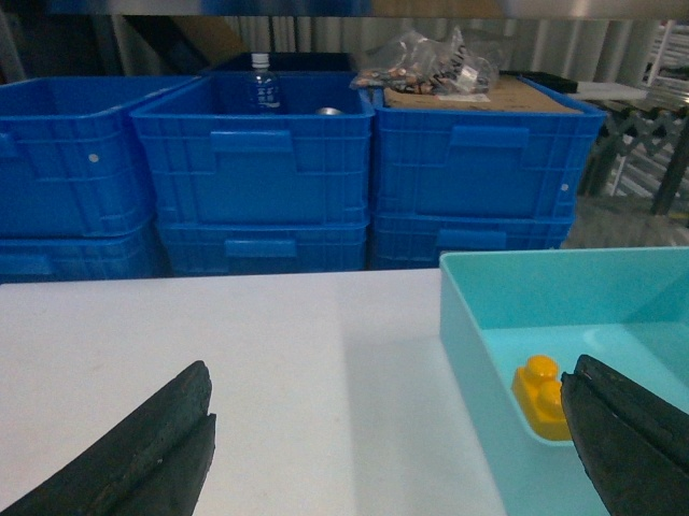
The camera sees the box wall located at column 474, row 344 at a depth of 355 mm.
Measured point to point, the box wall located at column 474, row 344 and the spot at pixel column 135, row 230 are 475 mm apart.
Between the spot at pixel column 182, row 32 and the spot at pixel column 598, row 77, the distance is 1844 mm.
The distance between the lens and the spot at pixel column 637, row 362 is 456 mm.
The spot at pixel column 464, row 305 appears at a camera distance of 371 mm.
Of the spot at pixel column 80, row 216 and the spot at pixel column 354, row 391, the one nearer the lens is the spot at pixel column 354, row 391.
Measured from the camera, the farther of the spot at pixel column 598, row 77 and the spot at pixel column 135, row 230 is the spot at pixel column 598, row 77.
